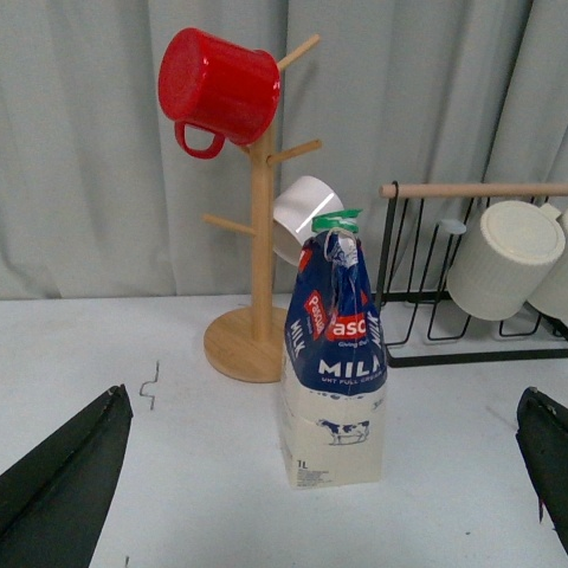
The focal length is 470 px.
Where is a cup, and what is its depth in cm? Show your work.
Position in the image: (507, 253)
Endpoints: (464, 309), (541, 209)
Size in the image = sqrt((541 - 464)^2 + (309 - 209)^2) = 126 px
Actual size: about 11.7 cm
Distance = focal length * actual size / size in the image = 470 * 11.7 / 126 = 43.6 cm
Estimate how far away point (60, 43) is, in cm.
41.6
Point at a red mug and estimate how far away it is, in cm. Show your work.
Position in the image: (218, 85)
Endpoints: (159, 80), (272, 118)
Size in the image = sqrt((272 - 159)^2 + (118 - 80)^2) = 119 px
Actual size: about 9.0 cm
Distance = focal length * actual size / size in the image = 470 * 9.0 / 119 = 35.5 cm
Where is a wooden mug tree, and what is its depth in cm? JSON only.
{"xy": [244, 337], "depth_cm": 52.0}
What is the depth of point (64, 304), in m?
0.600
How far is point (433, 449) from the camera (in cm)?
40.7
